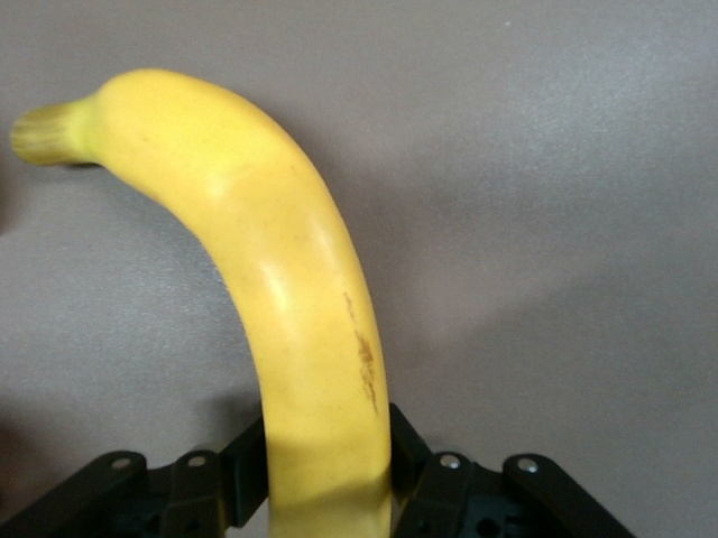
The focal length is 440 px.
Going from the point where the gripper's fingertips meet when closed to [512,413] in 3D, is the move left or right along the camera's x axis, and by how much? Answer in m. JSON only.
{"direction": "right", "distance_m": 0.063}

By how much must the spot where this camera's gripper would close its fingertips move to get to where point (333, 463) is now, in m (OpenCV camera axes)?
(0.003, -0.013, -0.051)

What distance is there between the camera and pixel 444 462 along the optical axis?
112 mm

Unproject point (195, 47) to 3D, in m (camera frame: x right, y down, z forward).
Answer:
(-0.056, -0.076, 0.146)

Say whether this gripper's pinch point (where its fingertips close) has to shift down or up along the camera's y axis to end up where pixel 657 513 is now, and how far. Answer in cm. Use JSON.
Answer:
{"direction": "down", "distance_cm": 2.4}

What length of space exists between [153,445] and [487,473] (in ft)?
0.378

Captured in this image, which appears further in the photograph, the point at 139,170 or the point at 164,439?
the point at 164,439

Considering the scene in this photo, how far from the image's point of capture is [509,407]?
0.153 metres

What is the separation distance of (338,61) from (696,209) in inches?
5.25

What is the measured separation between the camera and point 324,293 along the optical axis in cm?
10.9

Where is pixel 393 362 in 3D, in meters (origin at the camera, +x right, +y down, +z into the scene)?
(0.011, 0.031, 0.152)

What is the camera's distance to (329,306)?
10.9cm

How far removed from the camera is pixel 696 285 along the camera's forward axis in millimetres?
151

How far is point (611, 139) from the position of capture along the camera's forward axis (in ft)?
0.485

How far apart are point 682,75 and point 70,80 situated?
0.208m

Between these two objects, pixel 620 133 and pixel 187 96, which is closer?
pixel 187 96

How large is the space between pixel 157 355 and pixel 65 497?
0.199 feet

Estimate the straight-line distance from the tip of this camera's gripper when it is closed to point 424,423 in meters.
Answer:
0.035

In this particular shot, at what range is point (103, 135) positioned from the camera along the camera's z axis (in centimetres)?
11.3

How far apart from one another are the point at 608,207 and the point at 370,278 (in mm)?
86

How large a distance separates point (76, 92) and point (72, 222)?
44 mm

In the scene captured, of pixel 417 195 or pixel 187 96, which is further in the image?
pixel 417 195

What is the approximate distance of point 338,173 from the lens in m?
0.148

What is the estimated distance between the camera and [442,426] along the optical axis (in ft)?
0.503

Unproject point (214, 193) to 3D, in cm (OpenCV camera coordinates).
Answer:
(-3.6, -1.9, 10.5)
